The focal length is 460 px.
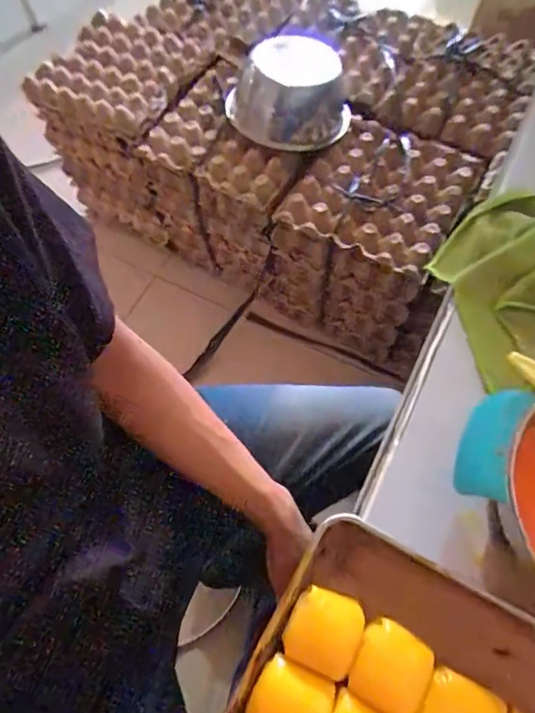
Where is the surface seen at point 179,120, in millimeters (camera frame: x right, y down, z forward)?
(-165, -443, 867)

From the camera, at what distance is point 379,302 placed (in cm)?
91.0

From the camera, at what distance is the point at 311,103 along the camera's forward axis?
0.803 metres

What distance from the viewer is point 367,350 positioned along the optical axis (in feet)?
3.456

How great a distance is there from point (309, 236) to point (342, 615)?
2.152 feet

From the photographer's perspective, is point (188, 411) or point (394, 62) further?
point (394, 62)

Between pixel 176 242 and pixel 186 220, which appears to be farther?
pixel 176 242

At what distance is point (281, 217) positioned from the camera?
0.823 metres

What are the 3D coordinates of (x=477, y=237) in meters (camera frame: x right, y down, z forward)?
(0.212, -0.120, 0.466)

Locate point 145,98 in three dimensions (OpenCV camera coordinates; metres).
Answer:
(-0.231, -0.489, 0.876)

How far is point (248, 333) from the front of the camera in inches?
48.02

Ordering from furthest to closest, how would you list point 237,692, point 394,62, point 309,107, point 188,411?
1. point 394,62
2. point 309,107
3. point 188,411
4. point 237,692

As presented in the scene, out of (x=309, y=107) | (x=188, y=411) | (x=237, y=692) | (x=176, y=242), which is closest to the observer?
(x=237, y=692)

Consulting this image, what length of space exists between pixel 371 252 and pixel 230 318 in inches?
20.36

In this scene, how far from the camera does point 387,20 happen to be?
3.149ft

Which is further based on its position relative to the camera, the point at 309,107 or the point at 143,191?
the point at 143,191

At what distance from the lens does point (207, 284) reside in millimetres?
1190

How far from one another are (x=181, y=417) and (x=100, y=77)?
781mm

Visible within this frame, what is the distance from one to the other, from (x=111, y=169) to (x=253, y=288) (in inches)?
15.99

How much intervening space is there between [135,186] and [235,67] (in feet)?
1.036

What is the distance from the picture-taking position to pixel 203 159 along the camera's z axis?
0.827 metres

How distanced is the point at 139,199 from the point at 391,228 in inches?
22.45

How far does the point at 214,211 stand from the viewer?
0.918 metres
